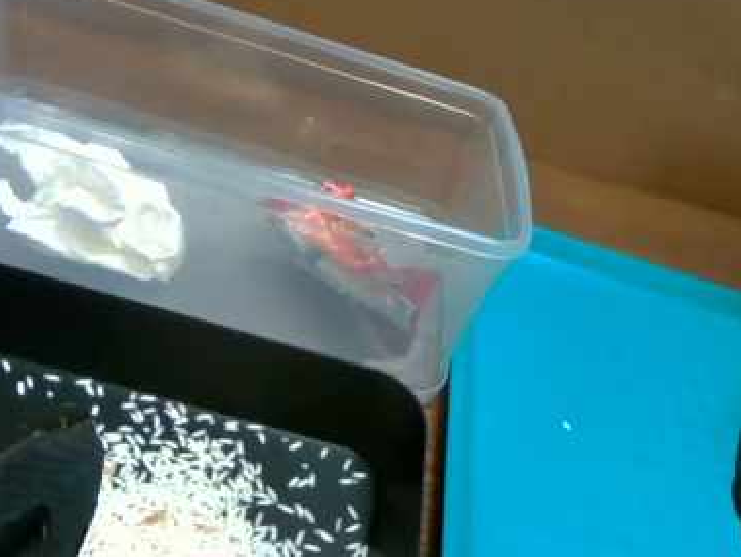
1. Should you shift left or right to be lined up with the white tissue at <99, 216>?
Pretty sure it's left.
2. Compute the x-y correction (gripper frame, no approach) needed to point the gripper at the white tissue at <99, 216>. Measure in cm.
Move 13 cm left and 5 cm down.
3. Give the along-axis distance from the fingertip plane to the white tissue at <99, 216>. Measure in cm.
17 cm.
